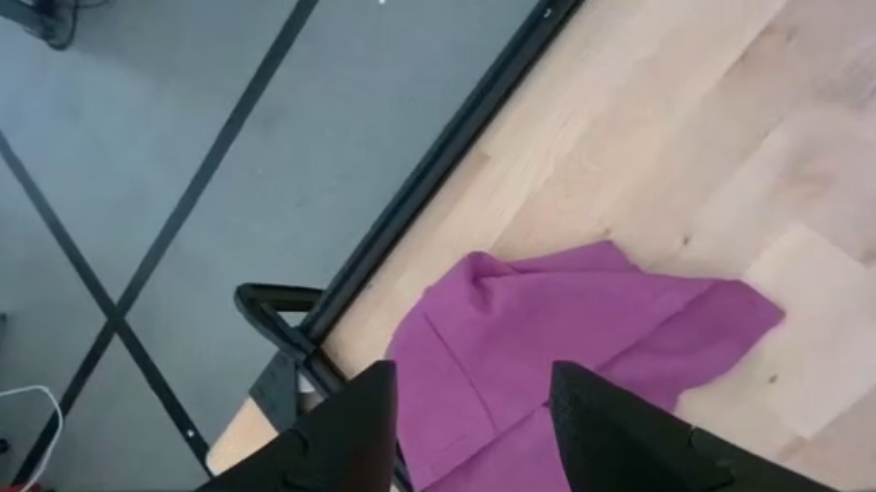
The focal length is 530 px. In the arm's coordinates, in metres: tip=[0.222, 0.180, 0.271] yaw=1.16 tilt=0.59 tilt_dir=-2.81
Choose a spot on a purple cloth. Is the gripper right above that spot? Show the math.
Purple cloth: at (657, 330)
Where the gripper would land: (609, 352)
Gap right in the image: about 0.029 m
Gap up in the image: about 0.015 m
Image right, in the arm's axes = (cos(yaw), sin(yaw)) = (cos(1.16), sin(1.16)) = (0.399, 0.917)
Image up, in the arm's axes = (-sin(yaw), cos(yaw)) = (-0.917, 0.399)
Move = gap right * image right + gap up * image up = 0.029 * (0.399, 0.917) + 0.015 * (-0.917, 0.399) = (-0.002, 0.033) m
New position = tip + move = (0.222, 0.180) + (-0.002, 0.033) = (0.220, 0.213) m
Length of the move = sqrt((-0.002)^2 + 0.033^2) = 0.033 m
Lined up (within 0.02 m)? 0.033 >= 0.02, so no
